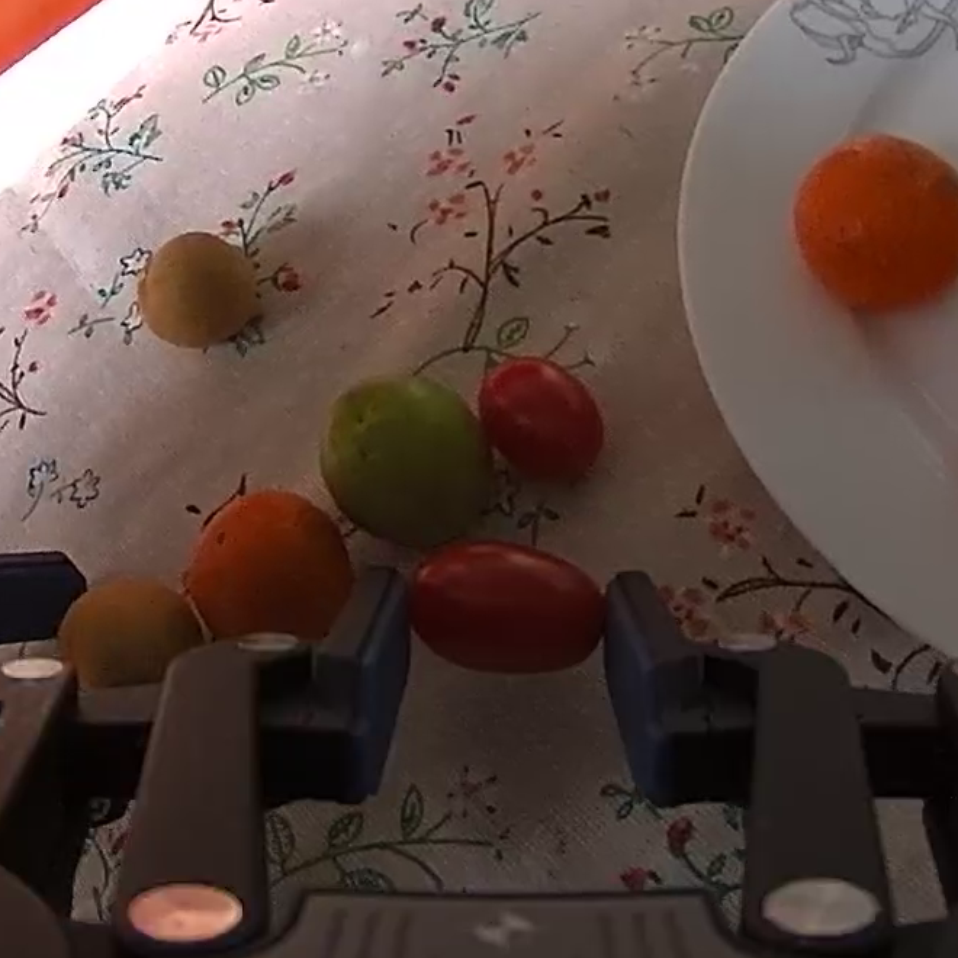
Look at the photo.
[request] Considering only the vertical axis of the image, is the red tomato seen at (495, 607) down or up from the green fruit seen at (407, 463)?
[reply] down
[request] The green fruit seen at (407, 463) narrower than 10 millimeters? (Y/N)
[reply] N
